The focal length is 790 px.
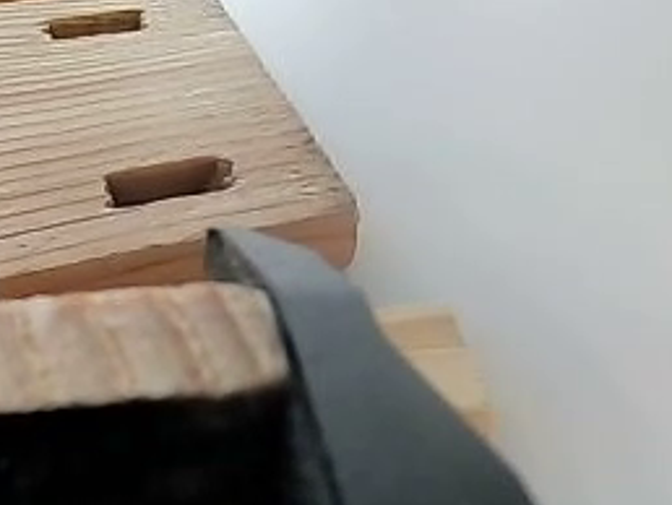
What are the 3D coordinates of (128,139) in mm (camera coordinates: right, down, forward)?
(-57, -32, 216)

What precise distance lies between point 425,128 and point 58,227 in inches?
5.50

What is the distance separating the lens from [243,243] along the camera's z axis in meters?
0.091

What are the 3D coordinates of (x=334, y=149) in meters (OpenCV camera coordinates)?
(0.000, -0.034, 0.268)

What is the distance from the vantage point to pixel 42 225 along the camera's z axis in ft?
0.618

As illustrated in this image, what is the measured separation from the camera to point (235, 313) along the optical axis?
0.245 feet

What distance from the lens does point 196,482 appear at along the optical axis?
2.80 inches

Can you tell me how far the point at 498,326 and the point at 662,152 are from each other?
0.101 metres

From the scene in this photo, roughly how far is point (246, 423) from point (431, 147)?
0.217 m

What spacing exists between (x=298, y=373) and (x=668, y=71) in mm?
291

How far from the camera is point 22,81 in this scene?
22.3cm

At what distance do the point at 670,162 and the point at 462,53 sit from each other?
0.077 metres

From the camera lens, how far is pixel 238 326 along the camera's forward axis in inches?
2.90

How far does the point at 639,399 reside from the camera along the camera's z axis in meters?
0.227

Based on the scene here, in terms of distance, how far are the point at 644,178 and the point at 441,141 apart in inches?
2.41

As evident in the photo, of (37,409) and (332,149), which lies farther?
(332,149)

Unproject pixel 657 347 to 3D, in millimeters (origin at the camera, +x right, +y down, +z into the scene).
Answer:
(81, 24, 239)

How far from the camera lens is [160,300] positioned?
0.243 feet

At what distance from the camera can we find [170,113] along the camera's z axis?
0.744 feet
